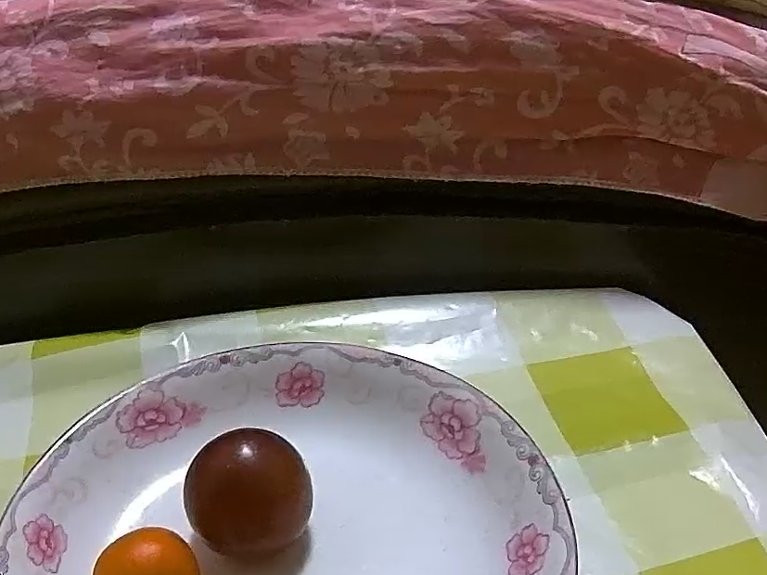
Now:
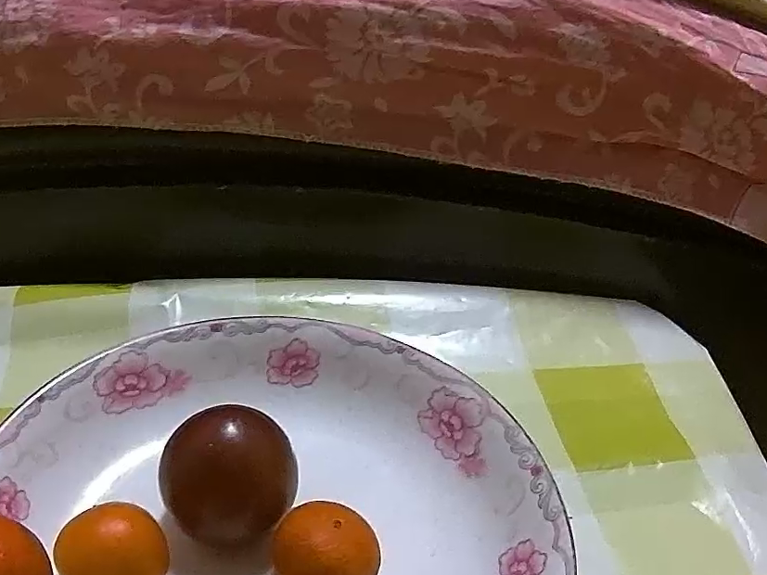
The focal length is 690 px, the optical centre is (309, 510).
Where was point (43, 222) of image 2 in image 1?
[49, 278]
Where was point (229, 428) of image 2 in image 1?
[243, 449]
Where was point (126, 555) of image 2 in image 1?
[159, 574]
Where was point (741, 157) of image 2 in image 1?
[700, 135]
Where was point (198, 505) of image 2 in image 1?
[221, 524]
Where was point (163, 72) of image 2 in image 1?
[145, 125]
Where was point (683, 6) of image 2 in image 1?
out of view
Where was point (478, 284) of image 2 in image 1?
[466, 290]
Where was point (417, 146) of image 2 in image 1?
[392, 167]
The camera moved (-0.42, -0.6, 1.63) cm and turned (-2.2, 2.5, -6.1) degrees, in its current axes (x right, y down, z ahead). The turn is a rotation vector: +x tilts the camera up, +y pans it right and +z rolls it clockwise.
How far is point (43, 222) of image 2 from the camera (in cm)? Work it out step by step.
In image 1: (49, 278)
Lens distortion: too large to triangulate
Depth by eye: about 29.0 cm
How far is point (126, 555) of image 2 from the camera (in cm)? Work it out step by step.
In image 1: (159, 574)
Lens distortion: small
With the camera's turn undone = (159, 574) rotated by (2.2, -2.5, 6.1) degrees = (123, 530)
Disparity in y = 530 - 555 = -25 px
Pixels from centre = 530 - 510 = 20 px
Depth = (focal length * move down - pixels from centre * move ahead) / disparity = (690 * (-0.6) - 20 * 1.63) / (-25) = (-414 - 32.6) / (-25) = -446.6 / (-25) = 17.9 cm
